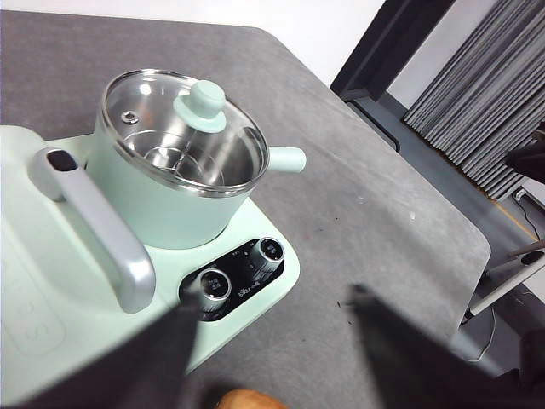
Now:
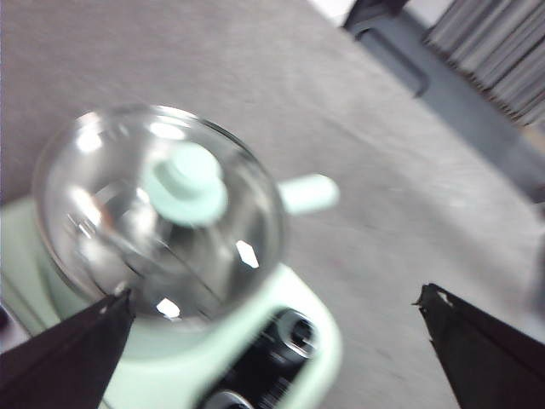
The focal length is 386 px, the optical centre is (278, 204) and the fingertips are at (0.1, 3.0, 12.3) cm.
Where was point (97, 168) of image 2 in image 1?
[141, 104]
